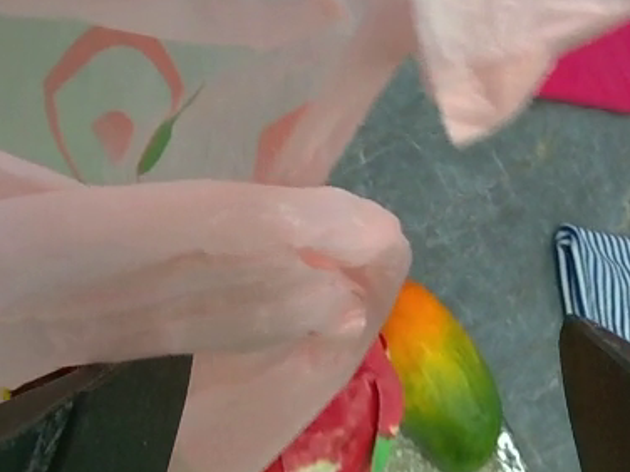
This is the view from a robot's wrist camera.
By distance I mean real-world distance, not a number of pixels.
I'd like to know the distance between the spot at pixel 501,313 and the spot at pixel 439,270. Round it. ~6 centimetres.
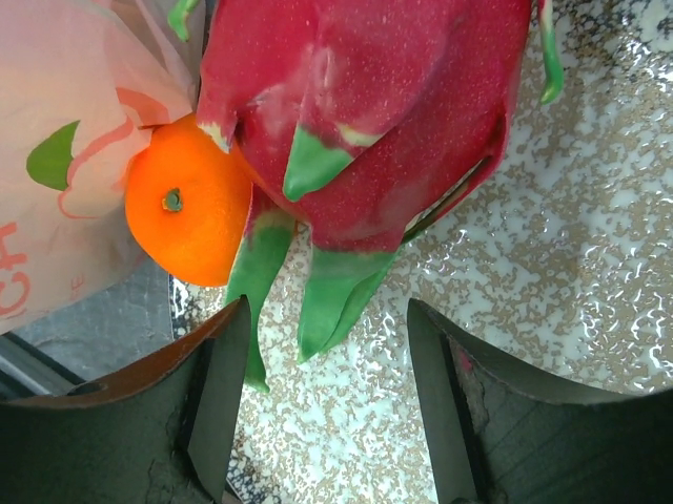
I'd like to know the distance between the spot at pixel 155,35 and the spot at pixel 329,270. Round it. ~11 centimetres.
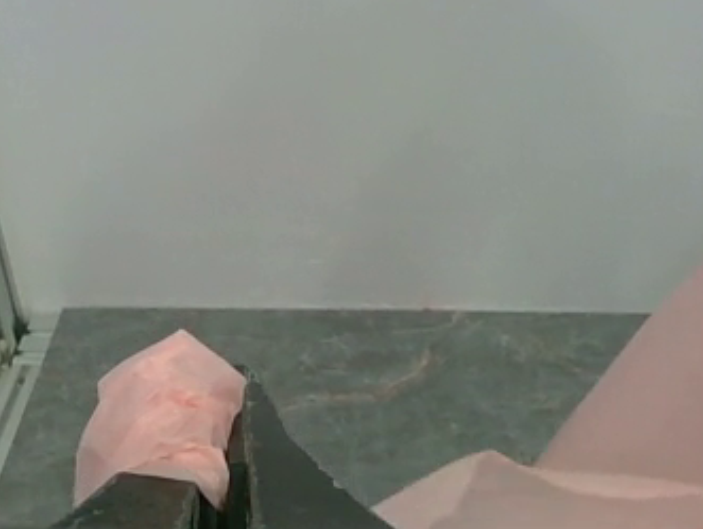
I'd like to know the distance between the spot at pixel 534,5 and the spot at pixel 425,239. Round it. ~21 centimetres.
